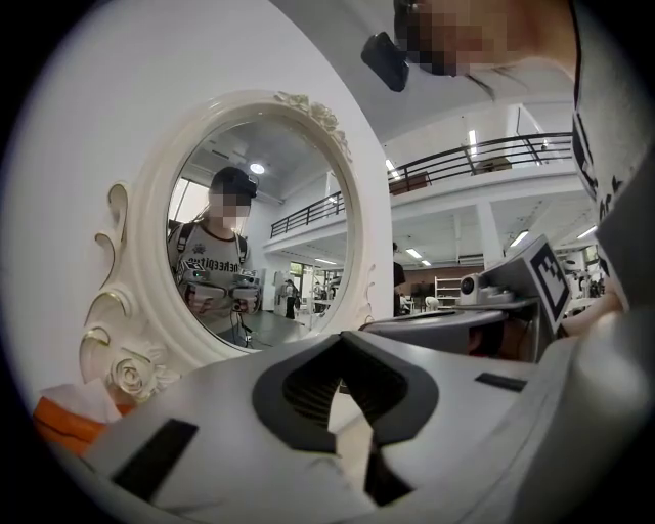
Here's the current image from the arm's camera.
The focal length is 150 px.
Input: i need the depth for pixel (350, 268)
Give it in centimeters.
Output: 43.9 cm or so.
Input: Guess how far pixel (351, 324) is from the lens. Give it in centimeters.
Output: About 37.7 cm from the camera.
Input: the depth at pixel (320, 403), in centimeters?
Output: Close to 7.5 cm.
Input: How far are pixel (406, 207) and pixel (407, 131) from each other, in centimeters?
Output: I'd say 128.4 cm.
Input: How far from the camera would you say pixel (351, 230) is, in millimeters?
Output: 472 mm or so.
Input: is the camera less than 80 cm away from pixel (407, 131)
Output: No.
